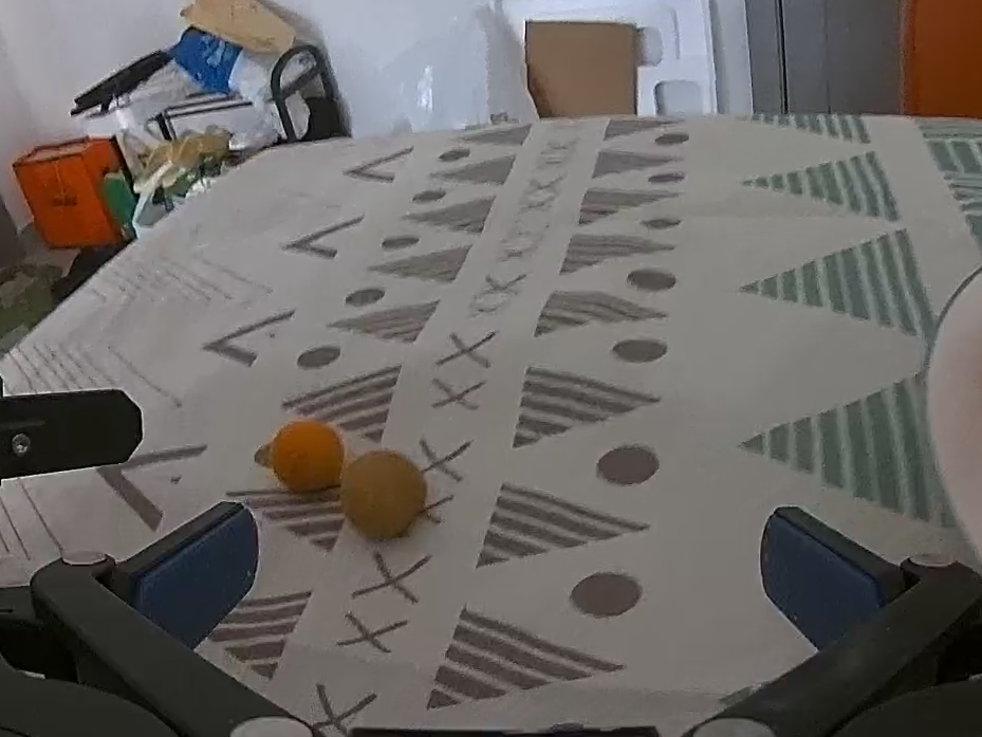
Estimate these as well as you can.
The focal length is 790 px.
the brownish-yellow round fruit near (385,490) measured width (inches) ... 1.0
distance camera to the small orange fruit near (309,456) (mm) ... 252
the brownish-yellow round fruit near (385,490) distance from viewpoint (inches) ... 9.1
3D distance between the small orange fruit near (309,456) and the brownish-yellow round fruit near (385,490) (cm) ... 3.5
